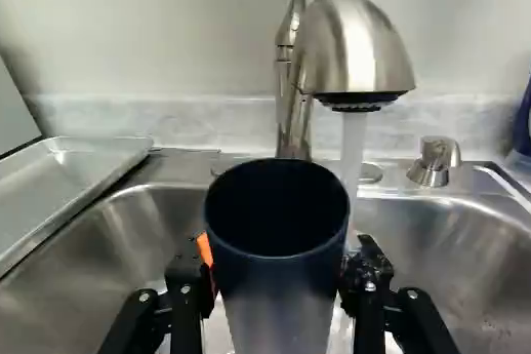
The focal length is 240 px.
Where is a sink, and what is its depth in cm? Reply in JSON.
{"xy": [471, 253], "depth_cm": 30.4}
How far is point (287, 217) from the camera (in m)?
0.175
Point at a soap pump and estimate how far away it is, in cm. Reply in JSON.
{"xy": [435, 160], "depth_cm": 32.5}
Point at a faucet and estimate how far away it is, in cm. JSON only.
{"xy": [357, 49], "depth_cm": 11.2}
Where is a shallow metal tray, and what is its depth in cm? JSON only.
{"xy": [40, 198], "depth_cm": 34.9}
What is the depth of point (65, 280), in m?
0.283
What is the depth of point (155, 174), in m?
0.390
